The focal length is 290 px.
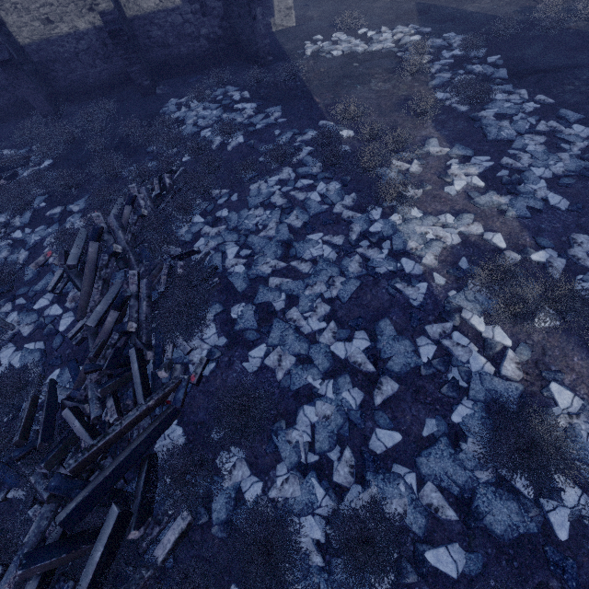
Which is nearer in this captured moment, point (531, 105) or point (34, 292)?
point (34, 292)

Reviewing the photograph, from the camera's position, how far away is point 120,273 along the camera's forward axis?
7152mm

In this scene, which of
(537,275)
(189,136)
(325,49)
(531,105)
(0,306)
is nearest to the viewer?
(537,275)

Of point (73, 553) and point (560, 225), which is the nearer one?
point (73, 553)

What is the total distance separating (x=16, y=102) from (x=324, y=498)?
1904 centimetres

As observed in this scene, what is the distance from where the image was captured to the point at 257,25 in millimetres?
11320

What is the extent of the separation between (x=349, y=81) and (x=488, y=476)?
1221cm

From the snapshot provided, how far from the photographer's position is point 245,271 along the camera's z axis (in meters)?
6.62

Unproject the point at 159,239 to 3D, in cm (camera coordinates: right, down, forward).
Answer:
(-339, -137, 739)

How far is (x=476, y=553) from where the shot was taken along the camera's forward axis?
3699 mm

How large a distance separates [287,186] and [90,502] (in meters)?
7.53

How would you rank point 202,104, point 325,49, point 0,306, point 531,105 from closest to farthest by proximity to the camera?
point 0,306 < point 531,105 < point 202,104 < point 325,49

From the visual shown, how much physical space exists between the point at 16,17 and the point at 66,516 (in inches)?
651

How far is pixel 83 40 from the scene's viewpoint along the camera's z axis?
460 inches

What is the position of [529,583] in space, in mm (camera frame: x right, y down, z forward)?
(2816, 3467, 3527)

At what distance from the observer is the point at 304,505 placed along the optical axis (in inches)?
165

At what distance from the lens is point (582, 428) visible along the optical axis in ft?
13.7

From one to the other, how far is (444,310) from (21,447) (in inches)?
302

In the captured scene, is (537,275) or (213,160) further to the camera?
(213,160)

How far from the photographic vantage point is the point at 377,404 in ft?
15.7

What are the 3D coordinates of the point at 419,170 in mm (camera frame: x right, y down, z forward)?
(3179, -3156, 7508)

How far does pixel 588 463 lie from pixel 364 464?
296 cm

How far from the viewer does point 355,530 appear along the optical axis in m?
3.89
